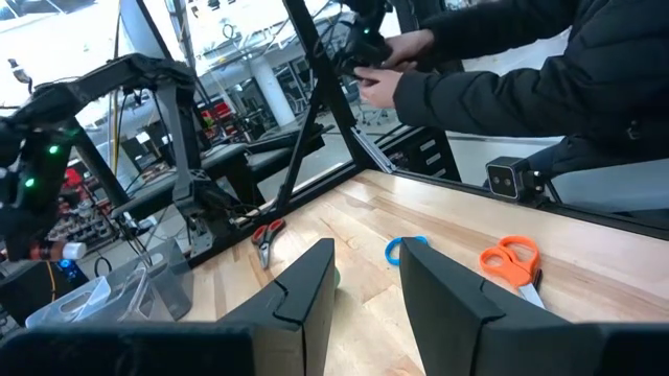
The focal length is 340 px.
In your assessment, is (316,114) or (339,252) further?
(316,114)

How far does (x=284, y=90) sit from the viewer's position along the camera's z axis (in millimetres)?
3755

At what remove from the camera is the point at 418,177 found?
0.626m

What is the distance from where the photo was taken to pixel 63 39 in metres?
3.114

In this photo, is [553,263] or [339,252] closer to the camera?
[553,263]

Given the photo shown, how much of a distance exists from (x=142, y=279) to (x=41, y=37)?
12.884 feet

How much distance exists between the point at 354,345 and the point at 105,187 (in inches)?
39.91

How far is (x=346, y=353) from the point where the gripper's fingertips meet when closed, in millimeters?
245

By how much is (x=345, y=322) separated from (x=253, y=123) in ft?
11.949

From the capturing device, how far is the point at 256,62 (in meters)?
3.759

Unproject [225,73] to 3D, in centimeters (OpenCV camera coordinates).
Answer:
(-123.8, -129.9, 371.6)

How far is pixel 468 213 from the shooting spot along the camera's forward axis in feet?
1.452

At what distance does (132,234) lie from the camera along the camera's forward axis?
1.060 metres

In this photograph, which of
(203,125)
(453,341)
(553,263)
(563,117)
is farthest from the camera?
(203,125)

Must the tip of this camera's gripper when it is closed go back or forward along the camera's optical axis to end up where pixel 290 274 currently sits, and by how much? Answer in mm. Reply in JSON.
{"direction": "back", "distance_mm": 32}

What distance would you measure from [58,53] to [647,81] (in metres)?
4.213

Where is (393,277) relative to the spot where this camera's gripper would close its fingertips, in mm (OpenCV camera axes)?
(54, 80, 280)

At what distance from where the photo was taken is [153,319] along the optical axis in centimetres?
41.0

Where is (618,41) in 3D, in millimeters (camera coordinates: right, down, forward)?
(274, -147, 328)

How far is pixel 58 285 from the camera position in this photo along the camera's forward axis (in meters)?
3.422

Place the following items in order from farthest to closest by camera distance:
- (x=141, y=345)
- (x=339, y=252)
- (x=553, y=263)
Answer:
(x=339, y=252)
(x=553, y=263)
(x=141, y=345)

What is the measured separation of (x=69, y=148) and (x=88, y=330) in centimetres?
63.0

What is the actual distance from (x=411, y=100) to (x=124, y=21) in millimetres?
894

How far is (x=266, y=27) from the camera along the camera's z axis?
3.780 metres

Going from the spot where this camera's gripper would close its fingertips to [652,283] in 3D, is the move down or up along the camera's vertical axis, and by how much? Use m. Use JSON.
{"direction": "down", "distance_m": 0.050}

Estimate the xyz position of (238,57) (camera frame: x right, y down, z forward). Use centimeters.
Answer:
(-108.8, -147.2, 371.6)

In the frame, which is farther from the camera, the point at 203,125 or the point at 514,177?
the point at 203,125
